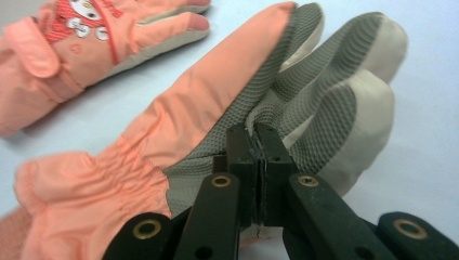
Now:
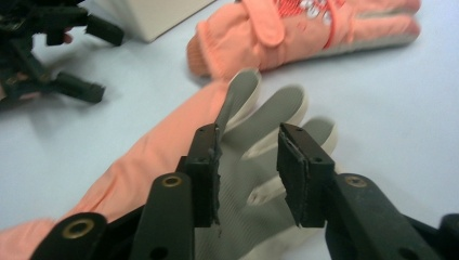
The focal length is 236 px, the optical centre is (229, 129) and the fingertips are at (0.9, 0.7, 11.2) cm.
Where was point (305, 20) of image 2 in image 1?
[77, 41]
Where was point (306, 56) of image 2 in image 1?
[104, 75]
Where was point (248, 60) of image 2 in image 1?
[29, 98]
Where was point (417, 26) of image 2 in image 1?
[199, 21]
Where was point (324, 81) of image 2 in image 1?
[132, 95]
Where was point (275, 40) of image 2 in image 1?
[50, 71]
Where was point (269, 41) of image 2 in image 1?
[42, 74]
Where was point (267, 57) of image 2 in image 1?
[54, 90]
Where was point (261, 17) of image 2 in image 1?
[26, 49]
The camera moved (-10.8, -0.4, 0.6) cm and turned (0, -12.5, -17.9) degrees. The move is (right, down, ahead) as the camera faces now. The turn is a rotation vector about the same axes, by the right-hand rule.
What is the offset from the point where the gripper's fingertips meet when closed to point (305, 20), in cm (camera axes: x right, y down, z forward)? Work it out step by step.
Match in image 1: (77, 41)
Lens distortion: small
With the camera's turn undone = (77, 41) rotated by (0, 12.5, 17.9) degrees = (171, 18)
Shift in x = 171 - 305 = -134 px
Pixels from centre = 171 - 229 = -58 px
Depth = (focal length * move right - pixels from centre * move ahead) / shift = (236 * (-10.8) - (-58) * 0.6) / (-134) = (-2548.8 - (-34.8)) / (-134) = -2514 / (-134) = 18.8 cm
Right of the camera = (x - centre x) * depth / focal length = (305 - 229) * 18.8 / 236 = 6.1 cm
Down from the camera = (y - centre y) * depth / focal length = (20 - 129) * 18.8 / 236 = -8.7 cm
From the fingertips = (right, down, depth) - fingertips = (6.1, -8.7, 18.8) - (0.9, 0.7, 11.2) = (5.2, -9.4, 7.6) cm
Between the fingers? no
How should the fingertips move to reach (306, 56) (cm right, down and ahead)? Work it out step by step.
Match in image 1: (104, 75)
Lens distortion: small
With the camera's turn undone = (104, 75) rotated by (0, 12.5, 17.9) degrees = (183, 54)
Shift in x = 183 - 306 = -123 px
Pixels from centre = 183 - 229 = -46 px
Depth = (focal length * move right - pixels from centre * move ahead) / shift = (236 * (-10.8) - (-46) * 0.6) / (-123) = (-2548.8 - (-27.6)) / (-123) = -2521.2 / (-123) = 20.5 cm
Right of the camera = (x - centre x) * depth / focal length = (306 - 229) * 20.5 / 236 = 6.7 cm
Down from the camera = (y - centre y) * depth / focal length = (56 - 129) * 20.5 / 236 = -6.3 cm
From the fingertips = (right, down, depth) - fingertips = (6.7, -6.3, 20.5) - (0.9, 0.7, 11.2) = (5.8, -7.0, 9.3) cm
Between the fingers? no
